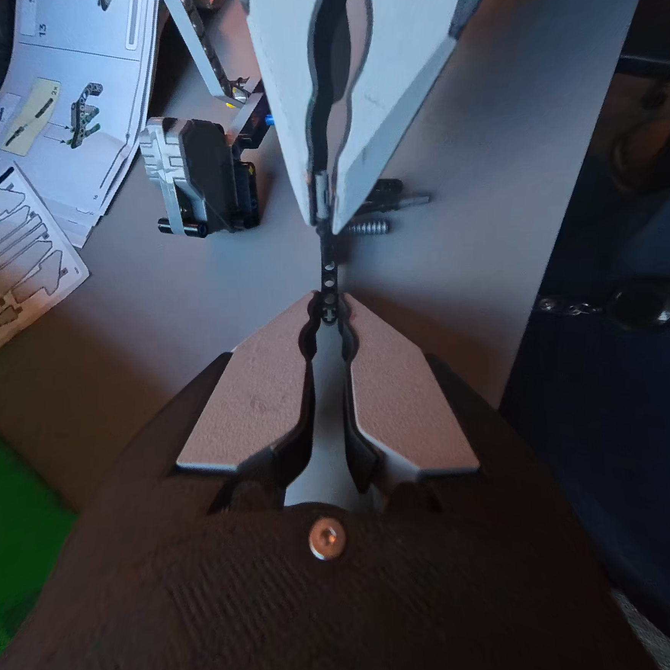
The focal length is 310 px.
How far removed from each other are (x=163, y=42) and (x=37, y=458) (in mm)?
273

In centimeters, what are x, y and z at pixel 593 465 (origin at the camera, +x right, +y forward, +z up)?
(16.0, 19.6, -8.0)

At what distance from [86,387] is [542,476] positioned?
0.652 ft

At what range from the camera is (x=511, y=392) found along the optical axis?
24.3cm

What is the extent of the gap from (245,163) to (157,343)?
0.338ft

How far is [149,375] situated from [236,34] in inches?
9.03

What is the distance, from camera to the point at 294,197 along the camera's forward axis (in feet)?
0.56

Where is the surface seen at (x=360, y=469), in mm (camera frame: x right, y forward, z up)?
(6, 77, -33)

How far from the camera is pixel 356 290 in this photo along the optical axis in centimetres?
15.5

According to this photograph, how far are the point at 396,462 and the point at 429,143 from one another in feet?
0.56

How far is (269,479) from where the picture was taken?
0.07 meters

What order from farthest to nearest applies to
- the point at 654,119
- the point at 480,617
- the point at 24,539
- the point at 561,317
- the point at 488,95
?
the point at 654,119 → the point at 561,317 → the point at 488,95 → the point at 24,539 → the point at 480,617

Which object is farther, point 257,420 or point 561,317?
point 561,317

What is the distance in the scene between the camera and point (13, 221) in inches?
7.41

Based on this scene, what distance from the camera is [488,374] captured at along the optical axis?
14.1cm

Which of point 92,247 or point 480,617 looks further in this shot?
point 92,247

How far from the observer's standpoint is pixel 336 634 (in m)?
0.04

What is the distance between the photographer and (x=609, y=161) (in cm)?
86.7

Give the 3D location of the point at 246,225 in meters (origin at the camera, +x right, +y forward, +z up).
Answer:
(-0.046, 0.158, 0.058)

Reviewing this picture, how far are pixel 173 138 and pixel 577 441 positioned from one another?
27.9cm

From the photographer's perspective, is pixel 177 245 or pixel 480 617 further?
pixel 177 245

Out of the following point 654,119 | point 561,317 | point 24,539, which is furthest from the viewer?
point 654,119

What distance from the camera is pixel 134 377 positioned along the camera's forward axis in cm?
16.0
